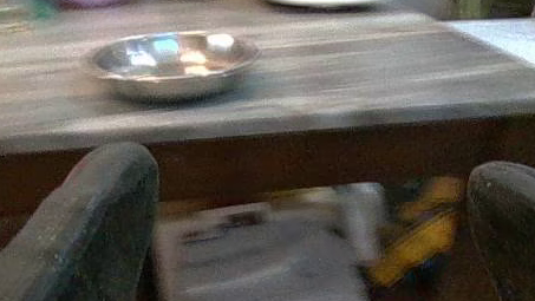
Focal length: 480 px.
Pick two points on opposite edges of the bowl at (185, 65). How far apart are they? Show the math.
True span ≈ 13.6 cm
Opposite edges: (89, 70), (252, 63)
Apparent span = sqrt((252 - 89)^2 + (70 - 63)^2) = 163 px
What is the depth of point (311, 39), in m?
0.595
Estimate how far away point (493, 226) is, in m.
0.090
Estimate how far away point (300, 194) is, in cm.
106.8
